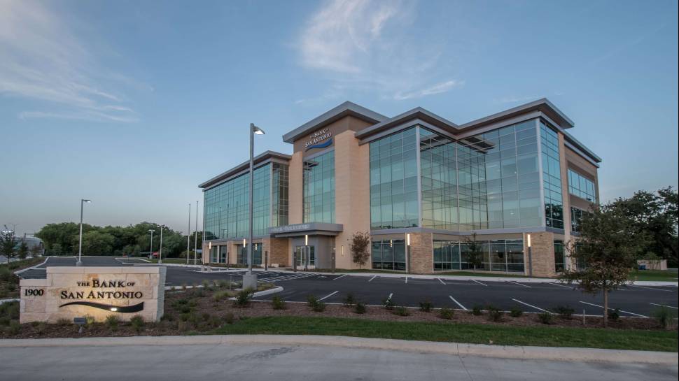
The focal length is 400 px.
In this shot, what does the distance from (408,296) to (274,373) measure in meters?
11.8

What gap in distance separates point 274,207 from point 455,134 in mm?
25514

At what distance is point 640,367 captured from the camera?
6719 millimetres

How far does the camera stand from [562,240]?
115 feet

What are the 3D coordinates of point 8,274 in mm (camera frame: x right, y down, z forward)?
(-19248, 4878, 23266)

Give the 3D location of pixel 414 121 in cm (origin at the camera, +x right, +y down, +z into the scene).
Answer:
(708, -652, 3769)

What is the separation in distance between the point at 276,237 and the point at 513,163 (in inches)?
1155

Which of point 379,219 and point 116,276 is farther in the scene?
point 379,219

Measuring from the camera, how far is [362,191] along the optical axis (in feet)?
141

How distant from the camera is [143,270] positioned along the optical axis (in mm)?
11289

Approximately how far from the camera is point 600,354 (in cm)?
720

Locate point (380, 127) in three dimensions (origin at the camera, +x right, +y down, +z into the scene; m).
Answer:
(4.14, -6.36, 40.47)

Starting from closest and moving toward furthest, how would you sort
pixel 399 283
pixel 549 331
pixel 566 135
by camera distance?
pixel 549 331, pixel 399 283, pixel 566 135

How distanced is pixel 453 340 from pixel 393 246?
30.2 meters

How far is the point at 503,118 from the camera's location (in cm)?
3688

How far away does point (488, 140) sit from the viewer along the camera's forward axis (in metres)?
38.9

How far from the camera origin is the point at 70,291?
10.9 m

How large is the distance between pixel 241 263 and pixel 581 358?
5879cm

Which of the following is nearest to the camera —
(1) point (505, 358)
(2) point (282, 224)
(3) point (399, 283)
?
(1) point (505, 358)

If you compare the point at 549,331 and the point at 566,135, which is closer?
the point at 549,331

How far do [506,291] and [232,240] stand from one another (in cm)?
5132

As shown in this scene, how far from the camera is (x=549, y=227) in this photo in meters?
33.5

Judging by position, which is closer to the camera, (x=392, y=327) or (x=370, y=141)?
(x=392, y=327)
